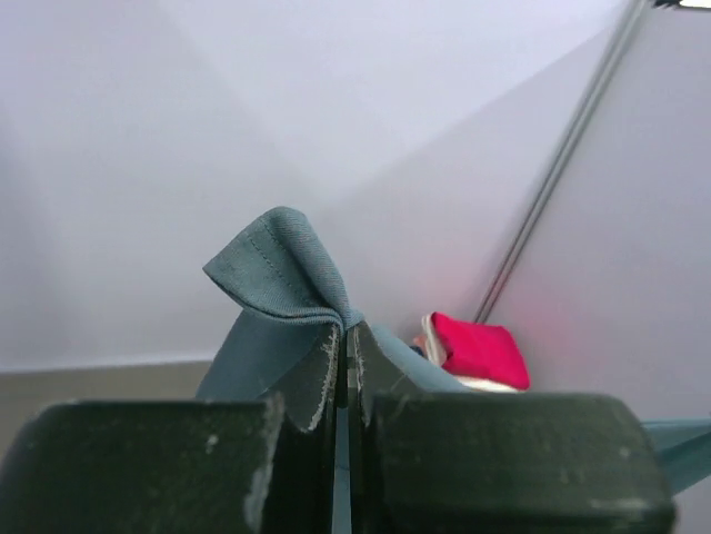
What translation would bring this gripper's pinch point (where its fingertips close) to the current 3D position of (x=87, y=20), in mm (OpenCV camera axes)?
(-371, -364, 450)

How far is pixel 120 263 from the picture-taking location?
0.806 meters

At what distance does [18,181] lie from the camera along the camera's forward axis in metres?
0.674

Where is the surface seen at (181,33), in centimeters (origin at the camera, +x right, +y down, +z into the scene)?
(-26.3, -35.4, 65.0)

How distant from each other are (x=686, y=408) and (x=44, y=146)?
3.942 ft

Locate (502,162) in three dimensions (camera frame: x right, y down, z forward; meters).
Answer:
(0.343, -0.249, 1.019)

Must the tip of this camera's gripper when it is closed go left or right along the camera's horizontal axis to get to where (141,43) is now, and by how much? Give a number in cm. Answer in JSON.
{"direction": "left", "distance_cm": 31.4}

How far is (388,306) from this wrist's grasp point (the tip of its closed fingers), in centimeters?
98.9

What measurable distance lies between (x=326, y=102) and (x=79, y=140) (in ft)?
1.338

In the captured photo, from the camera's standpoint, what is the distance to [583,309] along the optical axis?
1013 mm

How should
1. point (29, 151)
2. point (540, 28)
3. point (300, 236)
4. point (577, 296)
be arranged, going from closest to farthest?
point (300, 236) < point (29, 151) < point (540, 28) < point (577, 296)

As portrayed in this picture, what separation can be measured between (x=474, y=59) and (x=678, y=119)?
1.343 ft

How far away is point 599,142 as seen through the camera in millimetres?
987

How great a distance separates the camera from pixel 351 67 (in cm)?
77.2

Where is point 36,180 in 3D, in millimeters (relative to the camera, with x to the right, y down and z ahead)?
(-507, -140, 682)

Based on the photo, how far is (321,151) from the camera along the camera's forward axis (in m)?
0.837

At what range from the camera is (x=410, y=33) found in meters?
0.777

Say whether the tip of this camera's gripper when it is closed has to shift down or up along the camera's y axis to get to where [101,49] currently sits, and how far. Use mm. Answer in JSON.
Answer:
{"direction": "up", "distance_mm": 336}

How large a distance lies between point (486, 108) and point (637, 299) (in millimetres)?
511

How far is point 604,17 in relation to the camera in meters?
0.910

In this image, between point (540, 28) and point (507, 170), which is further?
point (507, 170)

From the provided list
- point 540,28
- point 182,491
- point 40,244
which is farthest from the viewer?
point 540,28

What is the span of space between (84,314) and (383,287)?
2.120ft

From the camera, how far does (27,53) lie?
595 millimetres

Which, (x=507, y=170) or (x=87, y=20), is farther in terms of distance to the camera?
(x=507, y=170)

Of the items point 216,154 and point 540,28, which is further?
point 540,28

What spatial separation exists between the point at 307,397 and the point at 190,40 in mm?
731
